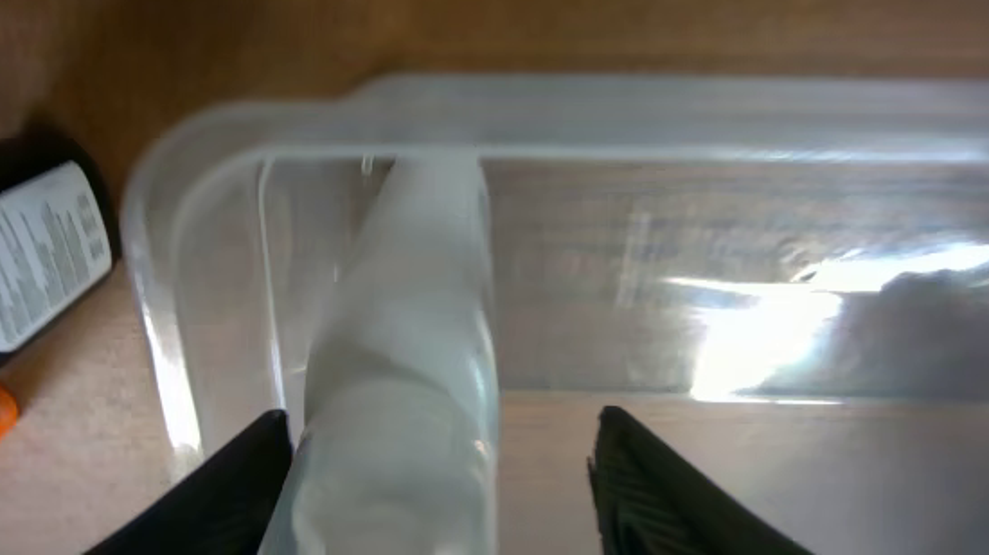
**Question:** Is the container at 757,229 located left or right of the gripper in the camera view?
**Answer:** right

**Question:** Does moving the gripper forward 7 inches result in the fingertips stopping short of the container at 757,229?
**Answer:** no

